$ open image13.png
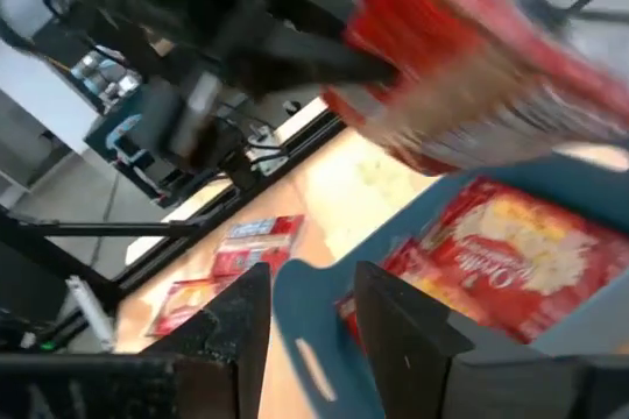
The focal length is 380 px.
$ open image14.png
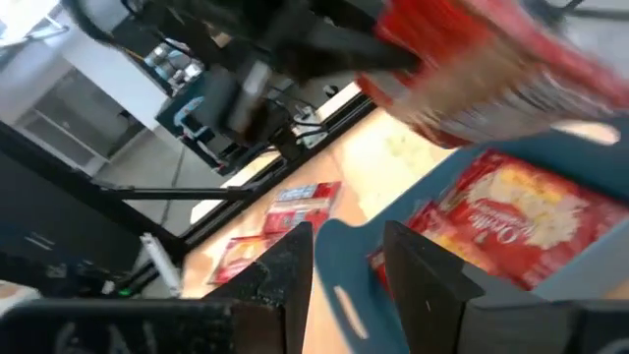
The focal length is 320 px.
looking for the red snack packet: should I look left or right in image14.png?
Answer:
right
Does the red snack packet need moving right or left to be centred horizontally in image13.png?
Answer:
left
